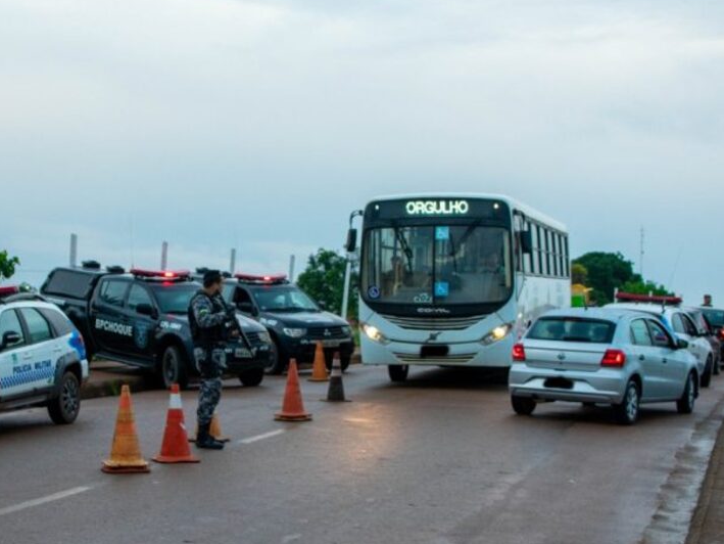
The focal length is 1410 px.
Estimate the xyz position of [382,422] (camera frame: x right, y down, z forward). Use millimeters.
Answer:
(271, 1994, 18629)

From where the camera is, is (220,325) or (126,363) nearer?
(220,325)

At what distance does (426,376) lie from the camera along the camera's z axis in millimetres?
28638

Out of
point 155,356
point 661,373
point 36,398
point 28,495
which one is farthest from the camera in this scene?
point 155,356

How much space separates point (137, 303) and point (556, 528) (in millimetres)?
15154

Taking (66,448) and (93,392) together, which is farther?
(93,392)

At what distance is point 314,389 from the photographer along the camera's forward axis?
79.6 ft

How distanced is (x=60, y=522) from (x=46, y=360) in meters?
7.32

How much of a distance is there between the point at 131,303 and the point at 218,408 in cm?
533

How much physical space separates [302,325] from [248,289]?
1.47 metres

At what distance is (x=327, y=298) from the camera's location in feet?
155

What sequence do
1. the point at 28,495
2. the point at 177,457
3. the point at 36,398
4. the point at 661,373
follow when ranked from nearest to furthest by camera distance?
the point at 28,495, the point at 177,457, the point at 36,398, the point at 661,373

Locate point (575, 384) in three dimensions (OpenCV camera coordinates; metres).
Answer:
(2.91, 1.54, 19.13)

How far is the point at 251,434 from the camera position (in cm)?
1686

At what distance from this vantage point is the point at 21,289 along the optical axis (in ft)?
86.0

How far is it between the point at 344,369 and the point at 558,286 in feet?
16.4

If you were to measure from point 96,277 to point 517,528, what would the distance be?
16.5 meters

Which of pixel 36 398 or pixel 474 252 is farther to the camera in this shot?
pixel 474 252

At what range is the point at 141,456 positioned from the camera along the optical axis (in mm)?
13748

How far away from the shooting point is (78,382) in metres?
18.6

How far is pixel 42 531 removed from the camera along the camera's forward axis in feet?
33.3

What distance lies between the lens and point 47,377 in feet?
58.2

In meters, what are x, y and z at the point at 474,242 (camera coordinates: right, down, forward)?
(2.02, -0.52, 25.21)
